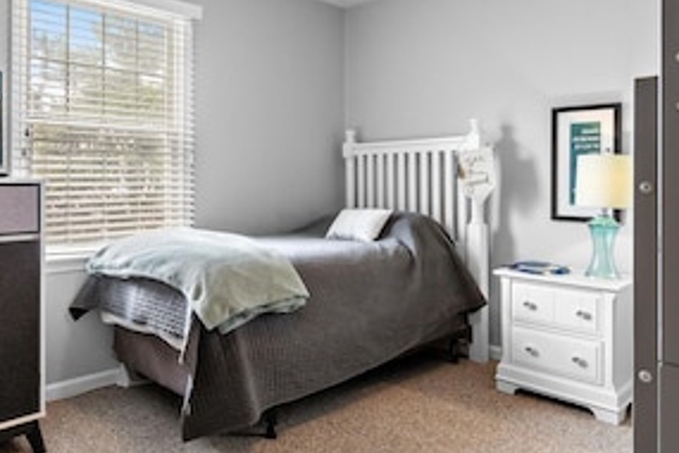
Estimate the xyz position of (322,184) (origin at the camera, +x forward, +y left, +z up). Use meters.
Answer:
(4.36, 0.16, 0.32)

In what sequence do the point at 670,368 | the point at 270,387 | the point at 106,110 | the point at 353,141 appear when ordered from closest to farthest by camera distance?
the point at 670,368 < the point at 270,387 < the point at 106,110 < the point at 353,141

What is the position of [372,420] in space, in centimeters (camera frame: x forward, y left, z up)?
(283, -12, -88)

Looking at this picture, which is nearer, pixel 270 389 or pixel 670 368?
pixel 670 368

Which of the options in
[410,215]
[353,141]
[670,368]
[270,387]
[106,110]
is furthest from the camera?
[353,141]

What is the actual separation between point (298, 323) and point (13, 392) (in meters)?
1.19

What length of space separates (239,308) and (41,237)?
863 millimetres

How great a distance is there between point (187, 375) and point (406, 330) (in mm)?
1236

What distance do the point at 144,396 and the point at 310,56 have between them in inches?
101

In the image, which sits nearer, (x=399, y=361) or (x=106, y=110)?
(x=106, y=110)

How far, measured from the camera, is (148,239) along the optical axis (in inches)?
110

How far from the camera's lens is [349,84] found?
448 cm

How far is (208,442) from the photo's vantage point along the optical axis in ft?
8.18

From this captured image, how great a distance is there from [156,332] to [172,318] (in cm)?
17

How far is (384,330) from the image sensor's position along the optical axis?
3063 mm

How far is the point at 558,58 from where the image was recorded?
3.53m

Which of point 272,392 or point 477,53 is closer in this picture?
point 272,392

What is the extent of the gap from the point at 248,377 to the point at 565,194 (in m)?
2.18

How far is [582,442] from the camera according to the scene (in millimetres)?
2772

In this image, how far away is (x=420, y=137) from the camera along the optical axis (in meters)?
4.11

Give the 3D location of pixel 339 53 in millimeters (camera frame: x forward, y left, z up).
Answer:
(4441, 36, 1332)

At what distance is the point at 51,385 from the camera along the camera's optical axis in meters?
2.79

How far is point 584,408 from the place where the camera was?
10.3 ft
